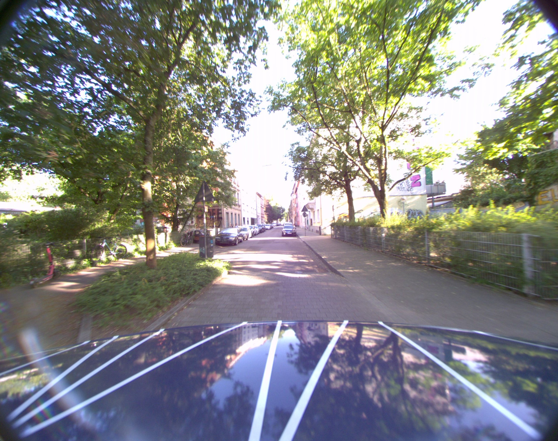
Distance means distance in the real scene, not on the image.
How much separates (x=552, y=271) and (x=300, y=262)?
685cm

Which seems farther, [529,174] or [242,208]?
[242,208]

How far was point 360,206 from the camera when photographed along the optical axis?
68.9 feet

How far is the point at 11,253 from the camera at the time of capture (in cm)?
585

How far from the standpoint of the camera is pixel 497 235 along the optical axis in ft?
15.7

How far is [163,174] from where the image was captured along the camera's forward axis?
7671mm

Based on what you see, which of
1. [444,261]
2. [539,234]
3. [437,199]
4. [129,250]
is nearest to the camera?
[539,234]

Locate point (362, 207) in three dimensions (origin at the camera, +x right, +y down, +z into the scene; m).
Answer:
(8.80, -1.65, 21.01)

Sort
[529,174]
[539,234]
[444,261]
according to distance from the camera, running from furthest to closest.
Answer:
[529,174] > [444,261] > [539,234]

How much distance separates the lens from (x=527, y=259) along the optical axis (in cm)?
333

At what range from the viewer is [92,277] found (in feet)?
22.9

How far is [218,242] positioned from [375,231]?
11.3 m

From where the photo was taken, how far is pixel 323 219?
834 inches

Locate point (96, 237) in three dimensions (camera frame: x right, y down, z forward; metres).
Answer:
(-8.59, 0.71, 9.19)

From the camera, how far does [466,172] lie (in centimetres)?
2001

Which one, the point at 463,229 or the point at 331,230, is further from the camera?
the point at 331,230

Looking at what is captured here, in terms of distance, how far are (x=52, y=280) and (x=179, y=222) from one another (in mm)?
13954

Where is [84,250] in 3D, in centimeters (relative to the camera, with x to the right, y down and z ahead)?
(-788, 112, 789)

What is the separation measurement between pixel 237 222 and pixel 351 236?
74.9ft

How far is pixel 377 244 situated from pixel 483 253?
505cm

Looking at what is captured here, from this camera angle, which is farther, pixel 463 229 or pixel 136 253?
pixel 136 253

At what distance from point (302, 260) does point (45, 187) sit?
82731 mm

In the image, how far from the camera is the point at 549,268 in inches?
126
